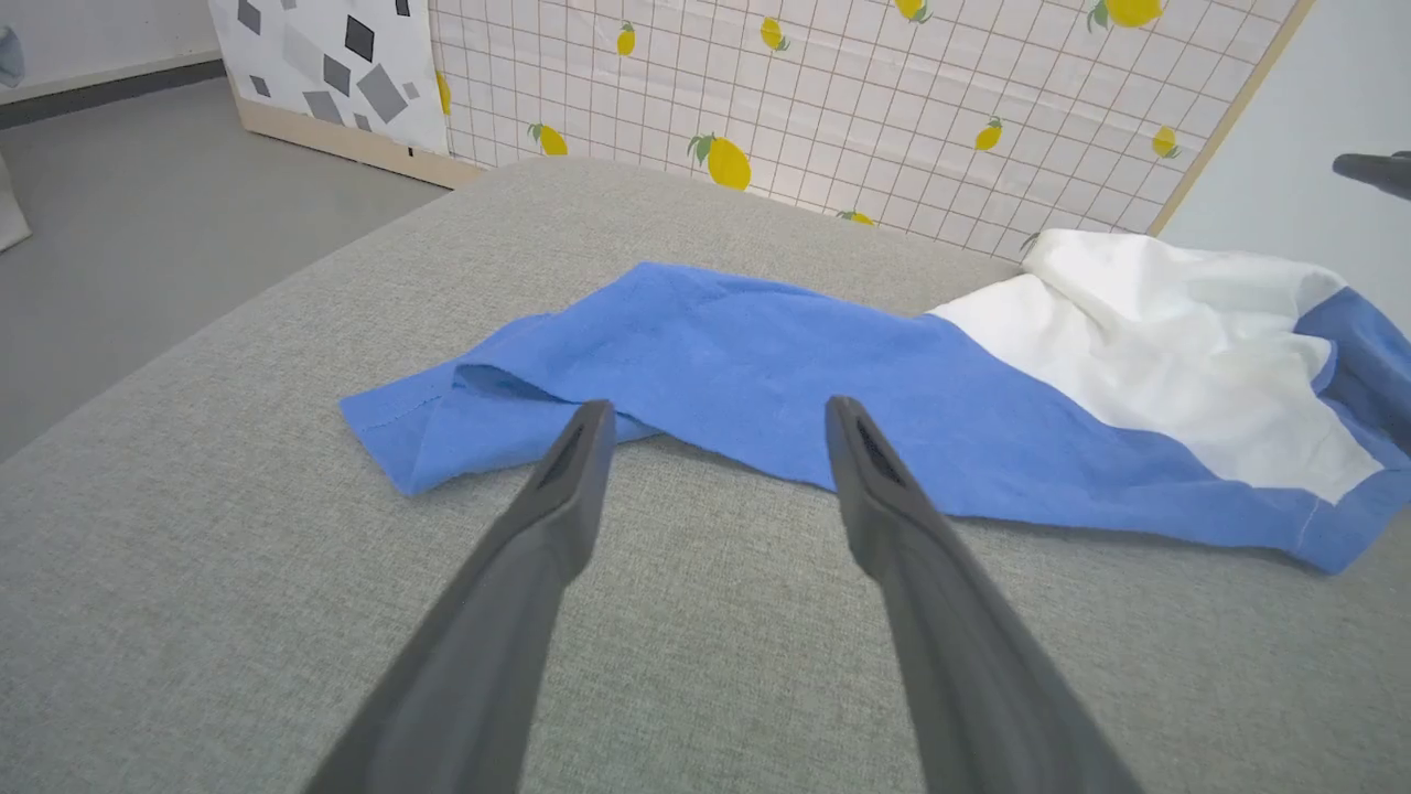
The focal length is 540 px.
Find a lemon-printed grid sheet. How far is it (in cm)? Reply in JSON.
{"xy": [967, 122], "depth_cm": 80.3}
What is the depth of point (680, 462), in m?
0.214
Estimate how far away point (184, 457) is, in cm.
19.5
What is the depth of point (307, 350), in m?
0.242
